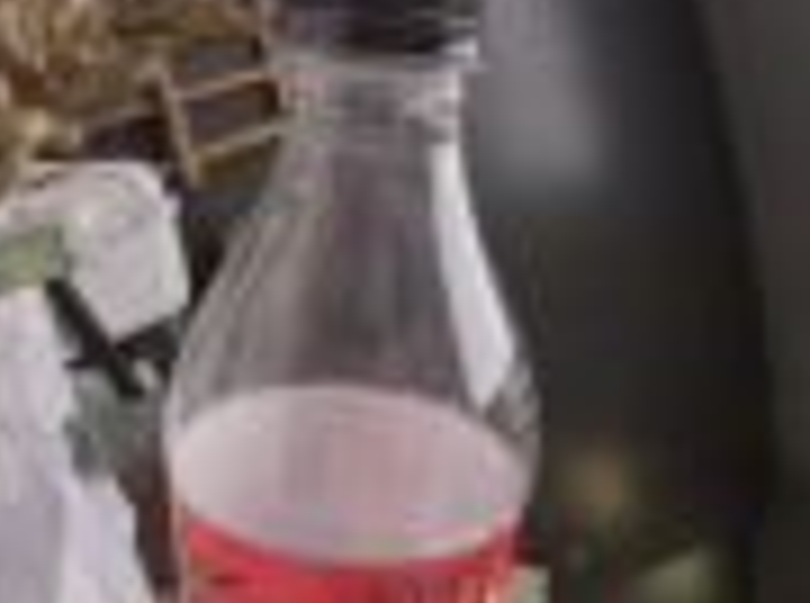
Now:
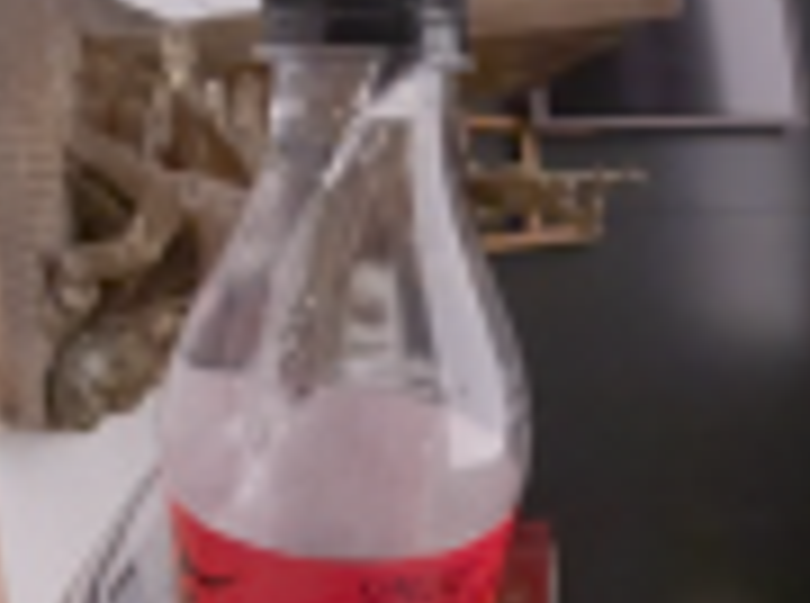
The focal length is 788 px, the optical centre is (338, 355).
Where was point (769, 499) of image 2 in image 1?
[593, 320]
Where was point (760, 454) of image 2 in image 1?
[571, 279]
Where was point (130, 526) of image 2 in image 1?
out of view
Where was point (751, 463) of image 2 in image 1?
[565, 290]
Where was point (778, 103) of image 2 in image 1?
out of view
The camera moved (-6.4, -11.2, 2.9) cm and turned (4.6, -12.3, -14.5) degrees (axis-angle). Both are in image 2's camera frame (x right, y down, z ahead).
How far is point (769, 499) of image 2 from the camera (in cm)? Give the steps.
In image 1: (593, 320)
Lens distortion: too large to triangulate
Depth by eye ~ 230.9 cm
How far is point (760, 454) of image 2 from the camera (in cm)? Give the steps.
In image 1: (571, 279)
Lens distortion: too large to triangulate
Depth by eye ~ 229.5 cm
